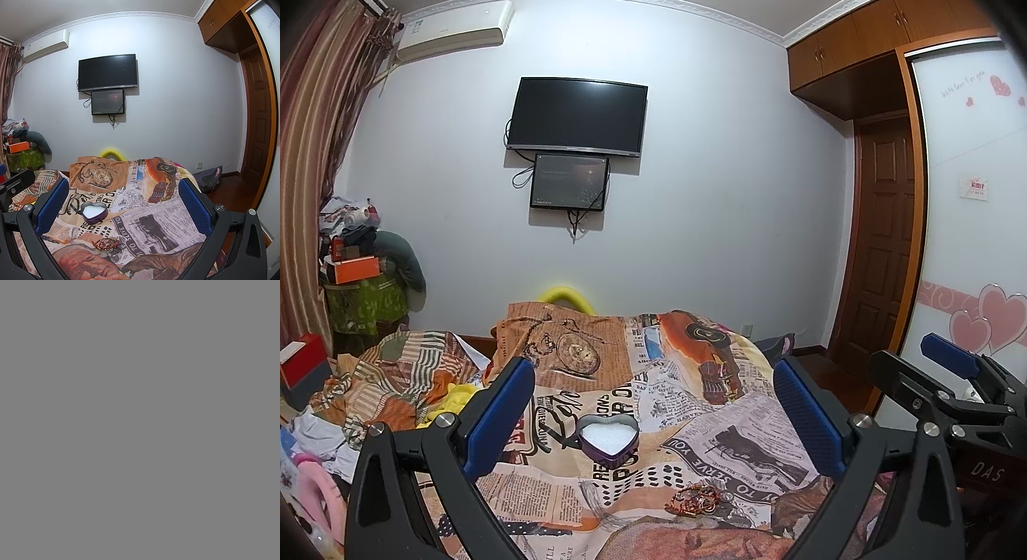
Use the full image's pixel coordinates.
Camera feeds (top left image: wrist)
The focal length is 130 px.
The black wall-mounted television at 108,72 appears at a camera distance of 1.4 metres.
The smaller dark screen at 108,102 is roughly 0.4 metres across.
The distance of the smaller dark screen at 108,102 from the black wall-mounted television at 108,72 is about 0.4 metres.
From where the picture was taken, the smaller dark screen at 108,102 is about 1.5 metres away.
